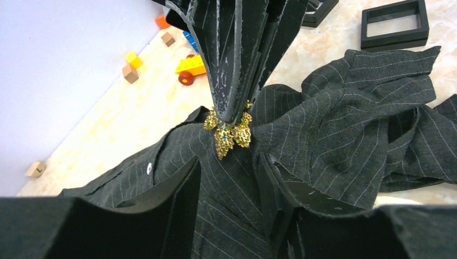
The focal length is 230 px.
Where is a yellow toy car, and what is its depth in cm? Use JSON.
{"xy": [191, 67], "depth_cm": 43.7}
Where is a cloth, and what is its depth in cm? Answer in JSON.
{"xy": [351, 132], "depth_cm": 19.2}
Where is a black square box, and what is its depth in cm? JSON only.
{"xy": [412, 38], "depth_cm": 27.7}
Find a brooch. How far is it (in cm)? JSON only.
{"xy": [232, 133], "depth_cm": 14.0}
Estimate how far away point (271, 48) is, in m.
0.135
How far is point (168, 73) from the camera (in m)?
0.520
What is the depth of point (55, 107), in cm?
54.6
